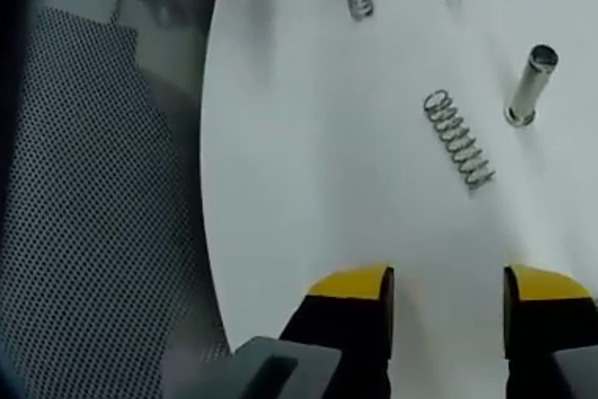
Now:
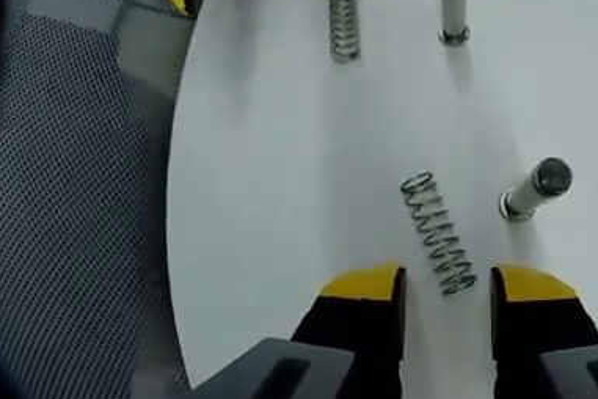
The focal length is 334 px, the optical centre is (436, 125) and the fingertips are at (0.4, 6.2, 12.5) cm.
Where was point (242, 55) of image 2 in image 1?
[265, 28]
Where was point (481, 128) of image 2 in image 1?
[480, 63]
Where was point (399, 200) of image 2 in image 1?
[422, 118]
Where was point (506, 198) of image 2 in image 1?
[509, 106]
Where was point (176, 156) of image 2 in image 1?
[207, 124]
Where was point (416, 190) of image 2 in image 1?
[436, 108]
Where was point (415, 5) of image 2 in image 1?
out of view
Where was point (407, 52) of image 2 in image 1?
[412, 8]
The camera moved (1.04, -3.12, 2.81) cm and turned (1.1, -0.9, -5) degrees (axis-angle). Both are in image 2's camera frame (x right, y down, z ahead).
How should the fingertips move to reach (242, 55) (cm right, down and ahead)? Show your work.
Same point in image 1: (265, 28)
Lens distortion: too large to triangulate
Depth ≈ 17.9 cm
Right of the camera ≈ -12.1 cm
Down from the camera ≈ -4.3 cm
Offset = (right, down, depth) − fingertips = (-12.1, -4.3, 17.9) − (0.4, 6.2, 12.5) = (-12.5, -10.5, 5.4) cm
Would closing now pinch that exact spot? no
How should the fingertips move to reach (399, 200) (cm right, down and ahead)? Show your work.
Same point in image 1: (422, 118)
Lens distortion: small
Corrected for the turn = (422, 118) rotated by (-1.1, 0.9, 5) degrees = (428, 123)
Disparity in y = 123 − 200 = -77 px
Pixels from centre = 123 − 125 = -2 px
Depth = (focal length × move down − pixels from centre × move ahead) / disparity = (334 × (-3.12) − (-2) × 2.81) / (-77) = (-1042.08 − (-5.62)) / (-77) = -1036.46 / (-77) = 13.5 cm
Right of the camera = (x − centre x) × depth / focal length = (399 − 436) × 13.5 / 334 = -1.5 cm
Down from the camera = (y − centre y) × depth / focal length = (200 − 125) × 13.5 / 334 = 3.0 cm
Offset = (right, down, depth) − fingertips = (-1.5, 3.0, 13.5) − (0.4, 6.2, 12.5) = (-1.9, -3.2, 1.0) cm
Would closing now pinch that exact spot? no
